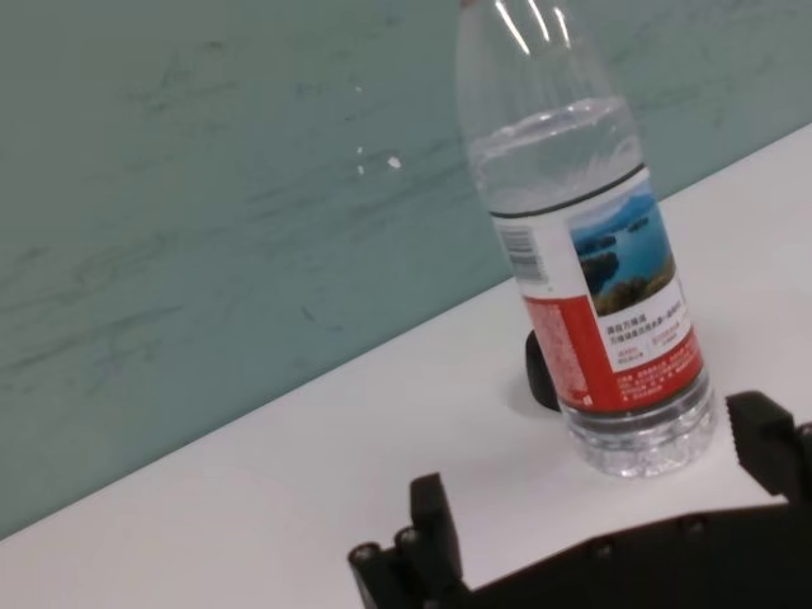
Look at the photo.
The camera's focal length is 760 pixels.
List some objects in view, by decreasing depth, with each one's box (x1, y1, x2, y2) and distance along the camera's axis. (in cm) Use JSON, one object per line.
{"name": "black plastic object", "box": [525, 332, 560, 411], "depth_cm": 40.1}
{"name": "clear plastic water bottle", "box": [457, 0, 714, 477], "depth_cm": 27.2}

